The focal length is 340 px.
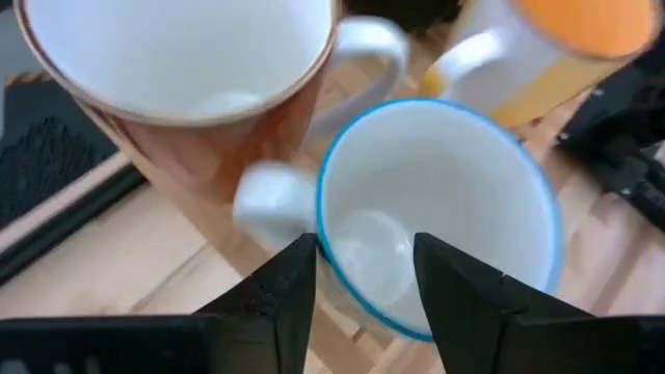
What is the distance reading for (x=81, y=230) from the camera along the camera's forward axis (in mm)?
343

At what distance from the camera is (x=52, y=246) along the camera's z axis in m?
0.33

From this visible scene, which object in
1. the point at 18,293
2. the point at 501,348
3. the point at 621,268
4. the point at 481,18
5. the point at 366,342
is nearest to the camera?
the point at 501,348

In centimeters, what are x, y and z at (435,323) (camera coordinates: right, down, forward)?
(2.6, 3.5, 8.8)

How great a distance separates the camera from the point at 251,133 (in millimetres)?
111

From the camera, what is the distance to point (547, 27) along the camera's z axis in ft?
0.53

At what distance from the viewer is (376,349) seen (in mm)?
201

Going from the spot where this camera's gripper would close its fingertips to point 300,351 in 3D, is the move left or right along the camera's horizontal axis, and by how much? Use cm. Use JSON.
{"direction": "left", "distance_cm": 1.8}

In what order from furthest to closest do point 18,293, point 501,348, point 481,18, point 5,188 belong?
point 5,188 → point 18,293 → point 481,18 → point 501,348

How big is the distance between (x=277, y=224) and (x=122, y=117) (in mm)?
61

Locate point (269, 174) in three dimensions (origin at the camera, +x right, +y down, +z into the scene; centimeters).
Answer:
(-2.5, -0.6, 12.7)

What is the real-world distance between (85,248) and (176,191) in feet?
0.70

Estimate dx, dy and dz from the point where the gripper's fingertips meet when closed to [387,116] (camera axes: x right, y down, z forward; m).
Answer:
(0.010, -0.047, 0.018)

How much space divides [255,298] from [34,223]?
0.38 m

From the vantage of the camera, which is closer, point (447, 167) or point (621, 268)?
point (447, 167)

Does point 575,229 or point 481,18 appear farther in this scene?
point 575,229

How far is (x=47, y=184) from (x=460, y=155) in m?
0.73

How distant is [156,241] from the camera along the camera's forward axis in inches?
13.99

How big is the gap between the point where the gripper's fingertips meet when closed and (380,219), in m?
0.06

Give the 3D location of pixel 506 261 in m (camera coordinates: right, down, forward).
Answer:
(0.068, 0.028, 0.134)

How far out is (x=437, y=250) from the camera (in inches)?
3.54

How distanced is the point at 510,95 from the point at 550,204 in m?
0.09

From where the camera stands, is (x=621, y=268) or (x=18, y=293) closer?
(x=18, y=293)

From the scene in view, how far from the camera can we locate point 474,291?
69mm

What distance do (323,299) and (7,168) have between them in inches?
27.70

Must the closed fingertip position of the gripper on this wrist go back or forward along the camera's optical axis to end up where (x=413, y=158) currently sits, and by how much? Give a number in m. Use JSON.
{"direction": "forward", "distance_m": 0.037}

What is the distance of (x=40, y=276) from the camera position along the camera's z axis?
326 mm
